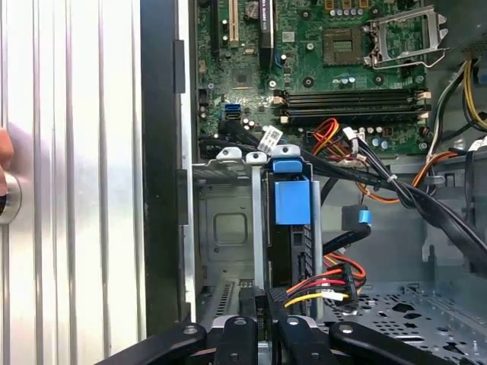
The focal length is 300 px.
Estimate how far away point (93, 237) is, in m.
0.35
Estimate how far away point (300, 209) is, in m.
0.18
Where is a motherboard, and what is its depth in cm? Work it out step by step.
Location: (286, 65)
Edge pixels: (198, 78), (424, 78)
Apparent span = 424 - 198 = 226 px
Actual span ≈ 24.3 cm
Distance = focal length × actual span / apparent span = 300 × 24.3 / 226 = 32.3 cm
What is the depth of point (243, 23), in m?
0.33
